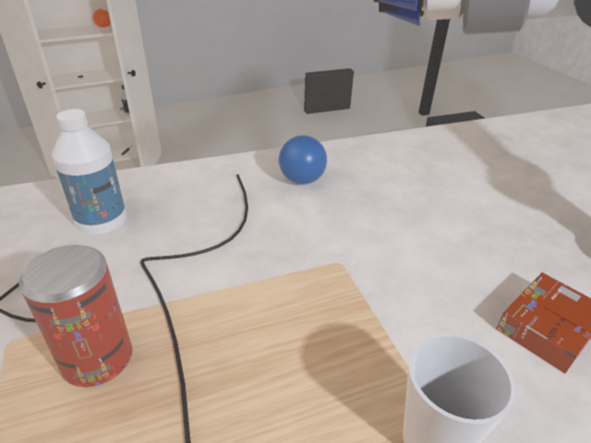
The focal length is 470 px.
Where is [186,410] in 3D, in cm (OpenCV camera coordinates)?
(-9.5, 16.6, 40.9)

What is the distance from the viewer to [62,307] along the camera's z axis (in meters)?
0.360

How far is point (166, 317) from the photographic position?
1.611ft

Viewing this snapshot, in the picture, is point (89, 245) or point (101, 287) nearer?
point (101, 287)

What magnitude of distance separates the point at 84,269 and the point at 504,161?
2.189 feet

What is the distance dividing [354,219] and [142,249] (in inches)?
10.99

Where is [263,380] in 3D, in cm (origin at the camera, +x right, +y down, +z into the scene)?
(-3.0, 15.0, 43.9)

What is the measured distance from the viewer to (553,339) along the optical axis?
451mm

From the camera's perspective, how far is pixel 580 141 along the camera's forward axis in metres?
0.836

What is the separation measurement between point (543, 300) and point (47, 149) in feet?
7.027

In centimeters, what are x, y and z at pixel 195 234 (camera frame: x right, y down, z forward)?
(-13.0, 1.7, 60.5)

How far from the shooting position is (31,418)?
404mm

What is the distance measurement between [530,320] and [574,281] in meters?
0.133

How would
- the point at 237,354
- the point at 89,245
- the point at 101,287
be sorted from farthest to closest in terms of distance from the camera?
the point at 89,245 > the point at 237,354 > the point at 101,287

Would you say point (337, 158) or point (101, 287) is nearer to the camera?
point (101, 287)

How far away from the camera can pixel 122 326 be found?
424 mm

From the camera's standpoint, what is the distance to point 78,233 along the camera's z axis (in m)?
0.601

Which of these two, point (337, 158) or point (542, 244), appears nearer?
point (542, 244)

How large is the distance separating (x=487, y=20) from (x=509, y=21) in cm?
2.0

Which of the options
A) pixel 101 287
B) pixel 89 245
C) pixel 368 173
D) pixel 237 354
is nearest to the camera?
pixel 101 287

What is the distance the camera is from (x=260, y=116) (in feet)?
9.036

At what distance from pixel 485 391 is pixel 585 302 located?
20.5cm

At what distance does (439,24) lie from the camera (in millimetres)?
2499
